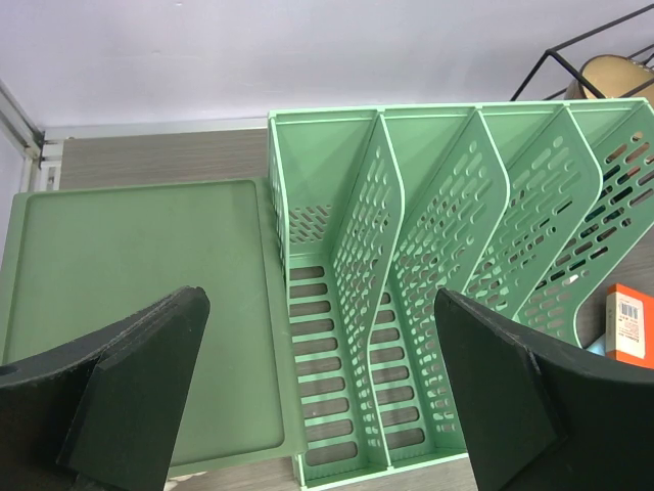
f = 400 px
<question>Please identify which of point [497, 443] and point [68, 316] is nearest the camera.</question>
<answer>That would be point [497, 443].</answer>
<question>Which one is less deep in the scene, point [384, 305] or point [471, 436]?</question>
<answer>Pretty sure it's point [471, 436].</answer>
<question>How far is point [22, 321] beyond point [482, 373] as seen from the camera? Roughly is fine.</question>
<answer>0.15 m more distance.</answer>
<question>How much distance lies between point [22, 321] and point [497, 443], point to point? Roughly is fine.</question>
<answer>It's about 0.28 m.</answer>
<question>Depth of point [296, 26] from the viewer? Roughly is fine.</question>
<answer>Roughly 0.51 m.</answer>
